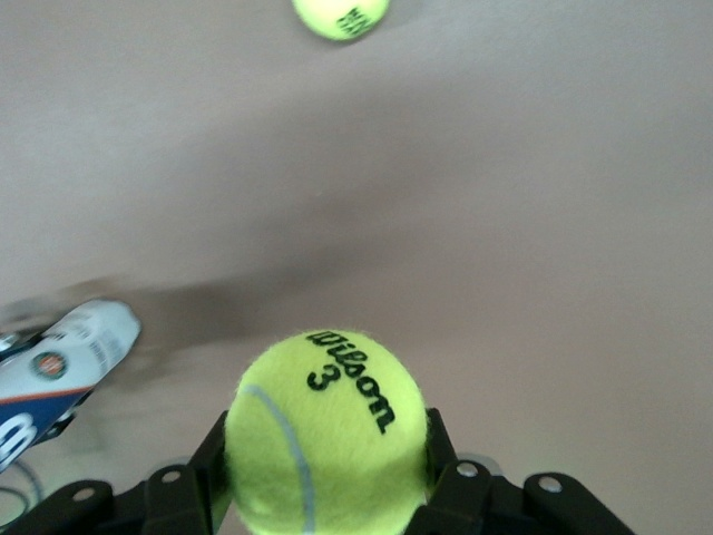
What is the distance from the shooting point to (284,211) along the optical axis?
1.333 ft

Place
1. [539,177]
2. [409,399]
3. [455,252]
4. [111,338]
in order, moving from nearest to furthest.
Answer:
[409,399], [539,177], [455,252], [111,338]

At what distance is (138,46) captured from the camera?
35.4 cm

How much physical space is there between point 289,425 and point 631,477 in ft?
1.832

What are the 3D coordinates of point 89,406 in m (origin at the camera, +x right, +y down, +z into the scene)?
(-0.361, 0.183, 0.572)

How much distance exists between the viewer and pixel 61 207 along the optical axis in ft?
1.429

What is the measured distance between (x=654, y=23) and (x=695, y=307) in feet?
0.826

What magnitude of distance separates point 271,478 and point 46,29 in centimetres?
42.6

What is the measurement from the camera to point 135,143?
394 millimetres

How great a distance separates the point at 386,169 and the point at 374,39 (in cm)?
10.2

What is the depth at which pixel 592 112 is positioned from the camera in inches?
13.12

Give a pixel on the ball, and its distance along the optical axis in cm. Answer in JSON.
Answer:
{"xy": [324, 434], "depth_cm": 11.6}

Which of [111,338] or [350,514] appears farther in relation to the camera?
[111,338]

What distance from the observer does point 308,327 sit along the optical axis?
0.465 metres

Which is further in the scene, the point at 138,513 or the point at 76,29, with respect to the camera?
the point at 76,29

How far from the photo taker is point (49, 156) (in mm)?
410

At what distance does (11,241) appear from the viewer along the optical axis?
46.3cm

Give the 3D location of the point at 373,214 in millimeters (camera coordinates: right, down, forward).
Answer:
(13, -50, 396)
